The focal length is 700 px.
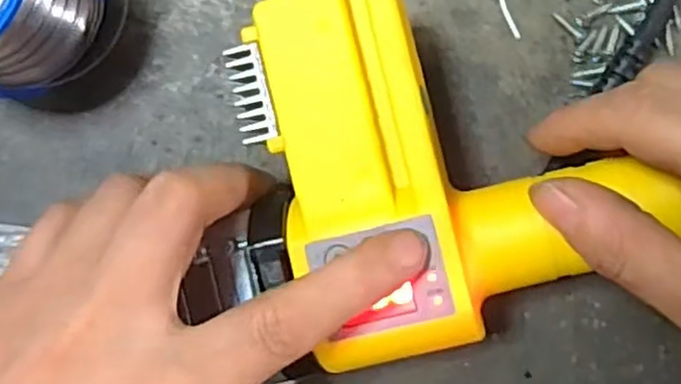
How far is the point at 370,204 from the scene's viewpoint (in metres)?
0.206

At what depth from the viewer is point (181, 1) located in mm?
261

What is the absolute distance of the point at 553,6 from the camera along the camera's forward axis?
0.253 m

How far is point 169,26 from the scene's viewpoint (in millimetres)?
261

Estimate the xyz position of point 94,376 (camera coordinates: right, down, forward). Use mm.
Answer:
(-59, 44, 186)

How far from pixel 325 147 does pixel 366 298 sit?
46 mm

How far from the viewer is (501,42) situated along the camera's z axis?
25.5cm

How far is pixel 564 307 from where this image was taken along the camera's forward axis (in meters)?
0.258

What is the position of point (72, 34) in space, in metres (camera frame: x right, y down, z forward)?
(-0.092, -0.056, 0.252)

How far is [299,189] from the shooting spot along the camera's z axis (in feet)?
0.688

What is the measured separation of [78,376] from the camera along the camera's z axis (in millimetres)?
186

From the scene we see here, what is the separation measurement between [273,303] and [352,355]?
0.117ft

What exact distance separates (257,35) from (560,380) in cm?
16.3

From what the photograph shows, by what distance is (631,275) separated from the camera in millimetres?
182

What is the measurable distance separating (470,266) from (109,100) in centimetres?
14.4

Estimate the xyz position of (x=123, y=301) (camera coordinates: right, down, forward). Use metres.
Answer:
(-0.054, 0.027, 0.189)
